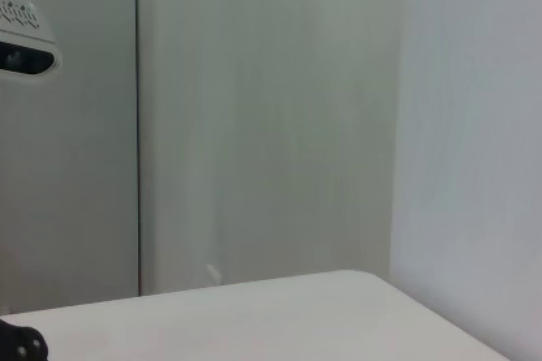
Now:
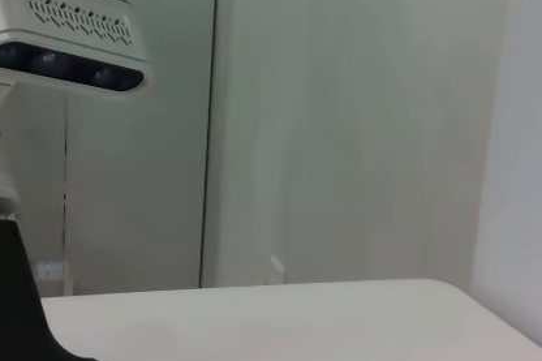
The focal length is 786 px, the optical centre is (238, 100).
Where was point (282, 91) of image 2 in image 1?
[206, 99]
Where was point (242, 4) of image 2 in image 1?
[162, 15]
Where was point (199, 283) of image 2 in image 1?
[138, 293]
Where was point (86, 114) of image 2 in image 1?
[11, 135]
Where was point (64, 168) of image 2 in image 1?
out of view
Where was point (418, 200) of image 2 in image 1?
[341, 194]
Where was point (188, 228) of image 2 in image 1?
[123, 242]
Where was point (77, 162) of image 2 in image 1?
[5, 184]
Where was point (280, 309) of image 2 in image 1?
[207, 310]
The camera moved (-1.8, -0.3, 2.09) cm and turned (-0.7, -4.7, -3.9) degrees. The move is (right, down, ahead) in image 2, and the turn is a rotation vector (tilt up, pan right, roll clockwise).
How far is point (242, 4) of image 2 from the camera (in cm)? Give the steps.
In image 1: (162, 15)
Lens distortion: small
With the camera's turn undone = (162, 15) rotated by (0.7, 4.7, 3.9) degrees = (233, 3)
Parallax in x = 233 - 242 = -9 px, too small to triangulate
Depth ≈ 165.1 cm
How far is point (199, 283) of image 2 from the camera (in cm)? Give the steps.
In image 1: (138, 293)
Lens distortion: small
With the camera's turn undone = (138, 293) rotated by (0.7, 4.7, 3.9) degrees = (191, 276)
Parallax in x = 191 - 199 = -8 px, too small to triangulate
Depth ≈ 188.4 cm
